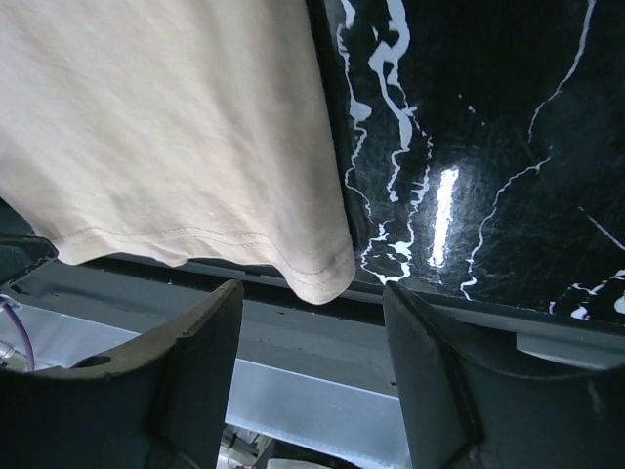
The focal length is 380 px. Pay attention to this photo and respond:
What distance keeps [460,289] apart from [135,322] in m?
0.31

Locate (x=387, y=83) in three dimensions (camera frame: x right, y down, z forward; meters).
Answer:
(0.021, -0.045, 0.111)

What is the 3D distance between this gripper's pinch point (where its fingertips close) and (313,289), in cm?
1.7

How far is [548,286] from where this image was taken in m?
0.16

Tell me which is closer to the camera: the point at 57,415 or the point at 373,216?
the point at 57,415

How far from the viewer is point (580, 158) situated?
0.367 ft

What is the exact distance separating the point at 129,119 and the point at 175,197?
0.04m

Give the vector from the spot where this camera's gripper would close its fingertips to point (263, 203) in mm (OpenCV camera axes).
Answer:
(-21, -34, 15)

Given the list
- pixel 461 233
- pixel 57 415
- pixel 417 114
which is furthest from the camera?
pixel 461 233

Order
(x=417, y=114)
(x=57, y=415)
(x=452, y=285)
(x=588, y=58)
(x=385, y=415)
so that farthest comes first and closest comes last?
(x=385, y=415), (x=452, y=285), (x=417, y=114), (x=588, y=58), (x=57, y=415)

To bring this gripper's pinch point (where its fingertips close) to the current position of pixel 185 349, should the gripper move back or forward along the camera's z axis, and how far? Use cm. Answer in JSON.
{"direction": "back", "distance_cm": 6.6}

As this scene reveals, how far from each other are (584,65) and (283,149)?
8.3cm

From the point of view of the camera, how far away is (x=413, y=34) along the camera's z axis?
0.10 meters

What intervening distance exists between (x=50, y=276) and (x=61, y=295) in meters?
0.04

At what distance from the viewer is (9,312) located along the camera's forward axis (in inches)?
18.50

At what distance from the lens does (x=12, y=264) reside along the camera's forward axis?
0.20 m

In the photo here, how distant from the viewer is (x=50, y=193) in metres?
0.21

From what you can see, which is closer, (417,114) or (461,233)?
(417,114)

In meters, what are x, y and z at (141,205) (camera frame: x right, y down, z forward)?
(-0.090, -0.017, 0.195)

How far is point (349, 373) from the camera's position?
0.30m

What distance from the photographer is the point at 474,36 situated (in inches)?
3.73

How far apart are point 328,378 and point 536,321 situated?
19.2 centimetres

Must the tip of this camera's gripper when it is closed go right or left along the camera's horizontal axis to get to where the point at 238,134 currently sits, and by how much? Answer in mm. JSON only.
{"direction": "left", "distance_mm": 27}

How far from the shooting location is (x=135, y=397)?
0.06 meters

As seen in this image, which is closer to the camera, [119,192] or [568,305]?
[568,305]

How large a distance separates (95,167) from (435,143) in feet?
0.52

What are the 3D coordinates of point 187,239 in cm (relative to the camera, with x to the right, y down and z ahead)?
(-6.9, 0.1, 20.3)
